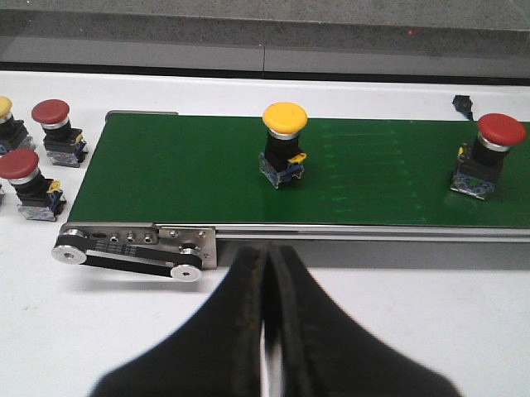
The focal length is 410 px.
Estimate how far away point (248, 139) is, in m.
0.427
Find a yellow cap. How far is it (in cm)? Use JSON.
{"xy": [286, 117], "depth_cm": 33.5}
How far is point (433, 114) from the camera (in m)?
0.582
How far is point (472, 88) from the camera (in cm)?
63.0
